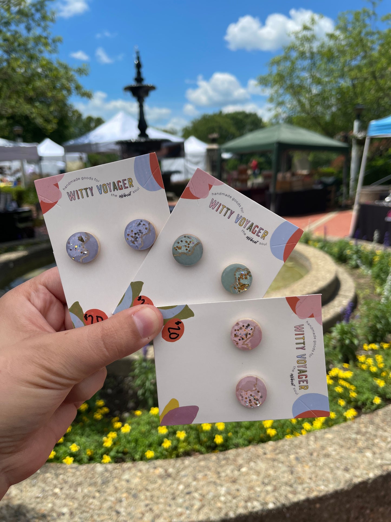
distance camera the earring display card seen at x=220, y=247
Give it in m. 0.213
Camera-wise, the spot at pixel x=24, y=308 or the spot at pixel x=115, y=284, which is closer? spot at pixel x=115, y=284
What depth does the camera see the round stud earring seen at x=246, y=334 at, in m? 0.210
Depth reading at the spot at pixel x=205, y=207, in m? 0.209
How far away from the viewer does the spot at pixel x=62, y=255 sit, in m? 0.219
